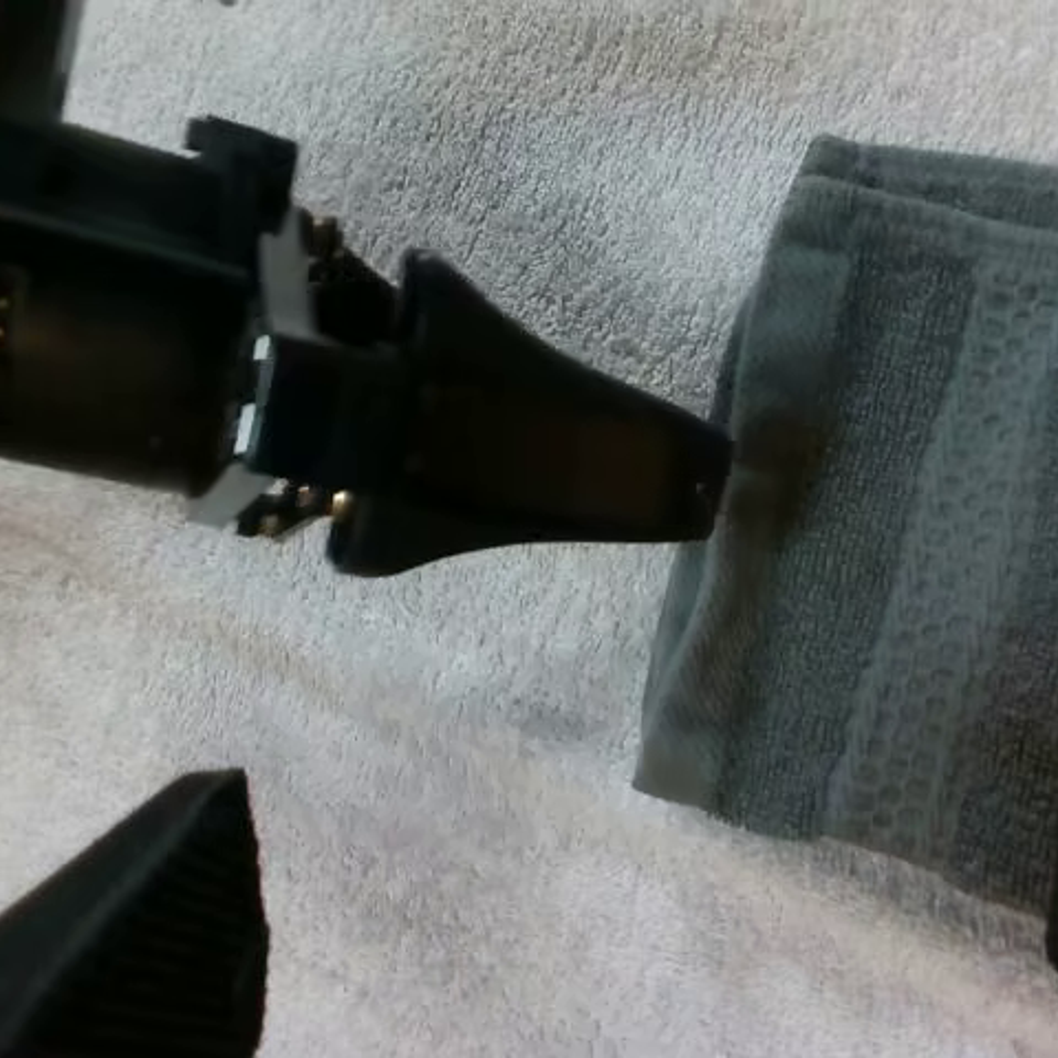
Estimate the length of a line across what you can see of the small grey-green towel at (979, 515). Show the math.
Actual size ≈ 15.8 cm
Edge pixels: (939, 869), (1019, 164)
Apparent size = √((1019 - 939)² + (869 - 164)²) = 710 px
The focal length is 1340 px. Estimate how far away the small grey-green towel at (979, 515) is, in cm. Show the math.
Distance from the camera = focal length · actual size / apparent size = 1340 · 15.8 / 710 = 29.8 cm
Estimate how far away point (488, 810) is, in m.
0.35
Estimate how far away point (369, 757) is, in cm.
36.9
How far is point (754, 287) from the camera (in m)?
0.34
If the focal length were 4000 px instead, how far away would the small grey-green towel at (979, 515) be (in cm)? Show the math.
Distance from the camera = focal length · actual size / apparent size = 4000 · 15.8 / 710 = 89.0 cm
